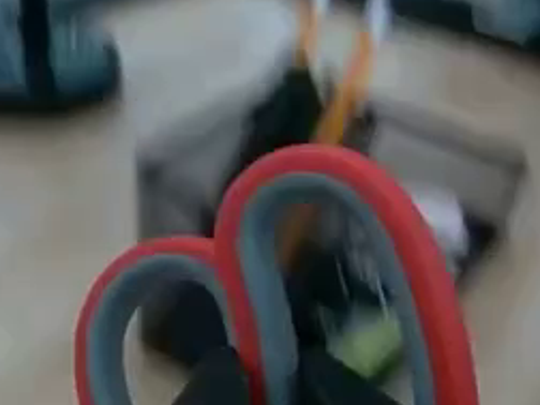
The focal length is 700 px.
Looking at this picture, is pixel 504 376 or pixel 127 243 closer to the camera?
pixel 504 376

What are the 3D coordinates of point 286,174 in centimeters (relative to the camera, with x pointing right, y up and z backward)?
(0.2, 0.4, -9.9)

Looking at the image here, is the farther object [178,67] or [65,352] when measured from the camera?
[178,67]

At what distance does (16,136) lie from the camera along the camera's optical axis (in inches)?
17.33

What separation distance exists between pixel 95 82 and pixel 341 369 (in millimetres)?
418

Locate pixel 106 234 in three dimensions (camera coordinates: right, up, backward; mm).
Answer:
(-89, -18, -372)

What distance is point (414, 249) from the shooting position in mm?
93

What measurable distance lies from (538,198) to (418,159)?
9.0 centimetres

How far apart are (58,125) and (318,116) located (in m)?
0.221

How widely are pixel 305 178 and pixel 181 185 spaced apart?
0.556 ft

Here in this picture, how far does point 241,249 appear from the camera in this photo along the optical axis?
0.332 feet

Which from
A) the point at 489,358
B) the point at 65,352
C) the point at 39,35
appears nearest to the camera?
the point at 65,352

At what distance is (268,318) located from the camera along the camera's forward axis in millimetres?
98

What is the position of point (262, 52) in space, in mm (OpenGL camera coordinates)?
(-8, 123, -584)

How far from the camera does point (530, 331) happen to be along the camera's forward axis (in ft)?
1.158

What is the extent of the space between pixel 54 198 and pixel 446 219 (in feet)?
0.733

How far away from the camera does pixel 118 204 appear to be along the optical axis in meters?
0.395

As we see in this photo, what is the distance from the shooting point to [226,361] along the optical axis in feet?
0.309

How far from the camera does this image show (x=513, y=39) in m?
0.649

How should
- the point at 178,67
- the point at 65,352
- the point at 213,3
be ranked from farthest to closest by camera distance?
the point at 213,3, the point at 178,67, the point at 65,352

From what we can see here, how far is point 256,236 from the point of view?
10.1 centimetres

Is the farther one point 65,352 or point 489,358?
point 489,358

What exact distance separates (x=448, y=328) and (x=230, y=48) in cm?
51.7
